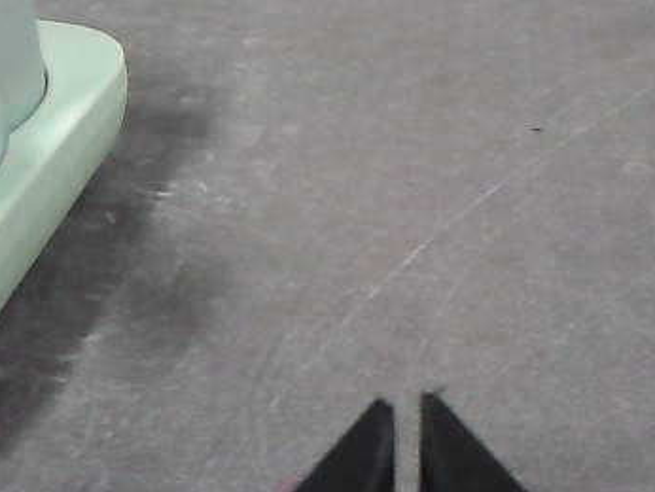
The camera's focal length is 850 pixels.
Query: Camera-wise, the spot at pixel 52,402 or the spot at pixel 320,245, which is closer?
Result: The spot at pixel 52,402.
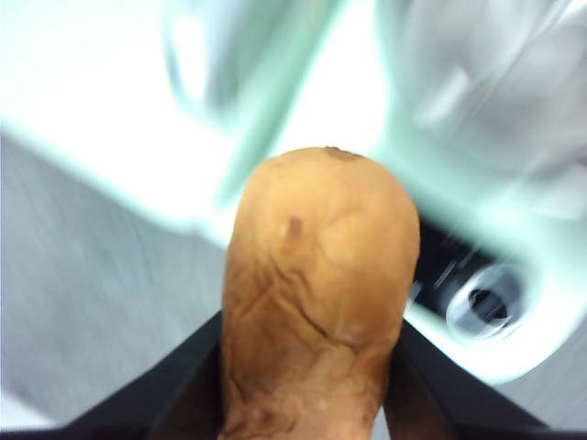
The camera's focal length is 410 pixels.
Query: Camera-wise, the spot at pixel 408,223 or the spot at pixel 118,370, which is closer?
Result: The spot at pixel 408,223.
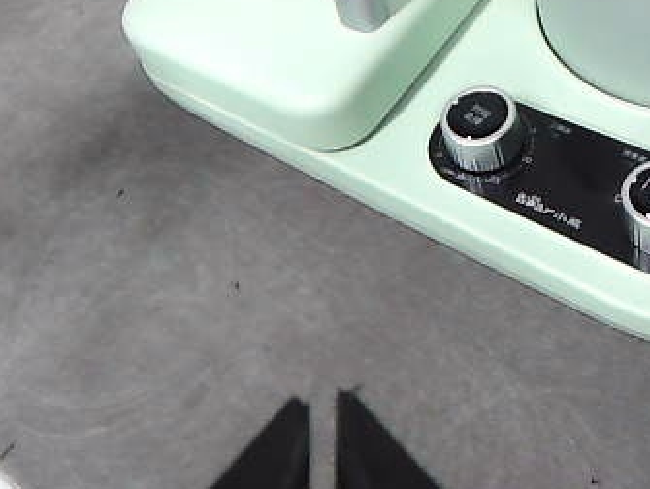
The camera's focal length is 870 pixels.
Query: Camera-wise, the spot at pixel 274,305 or the spot at pixel 501,484, which is closer?
Result: The spot at pixel 501,484.
